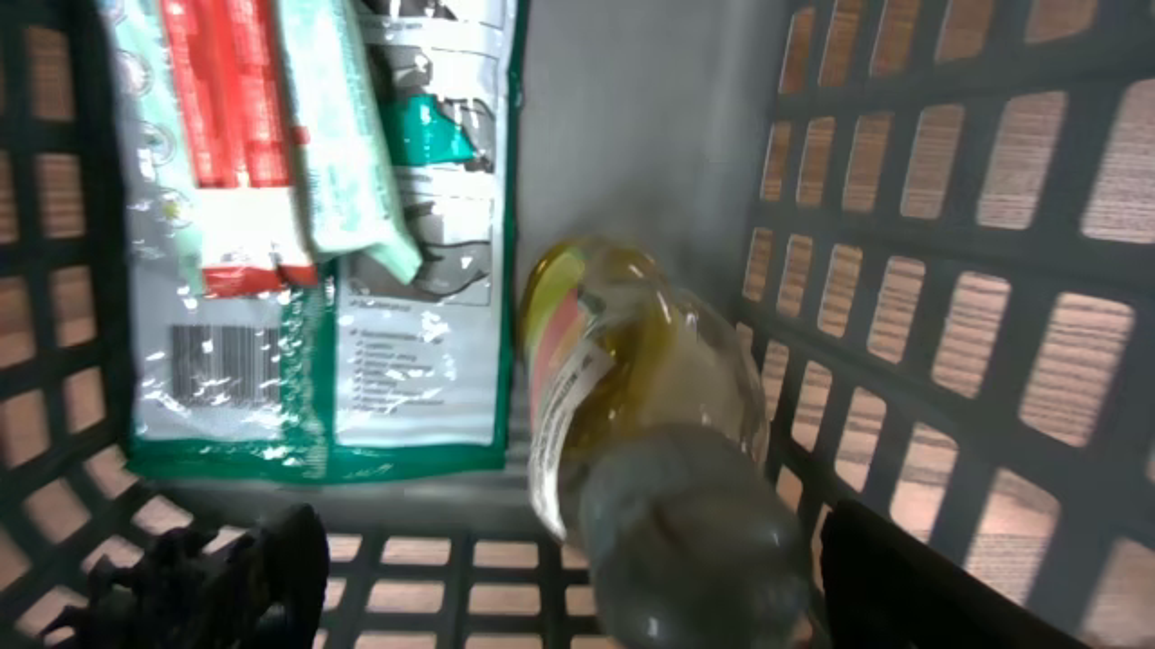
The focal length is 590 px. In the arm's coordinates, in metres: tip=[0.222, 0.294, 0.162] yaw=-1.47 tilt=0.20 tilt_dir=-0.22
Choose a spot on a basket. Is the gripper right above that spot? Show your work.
Basket: pixel (868, 159)
Where the gripper would land: (573, 532)
Offset right in the picture ≈ 0.084 m
Offset up in the picture ≈ 0.061 m
Picture right, in the arm's axes = (cos(yaw), sin(yaw)) = (cos(-1.47), sin(-1.47)) = (0.101, -0.995)
Picture up, in the arm's axes = (-sin(yaw), cos(yaw)) = (0.995, 0.101)
Move = offset right × picture right + offset up × picture up = 0.084 × (0.101, -0.995) + 0.061 × (0.995, 0.101) = (0.069, -0.077) m
Target = tip + move = (0.222, 0.294) + (0.069, -0.077) = (0.291, 0.217) m
Distance to move = √(0.069² + (-0.077)²) = 0.103 m
Lined up (within 0.02 m)? 0.103 ≥ 0.02, so no
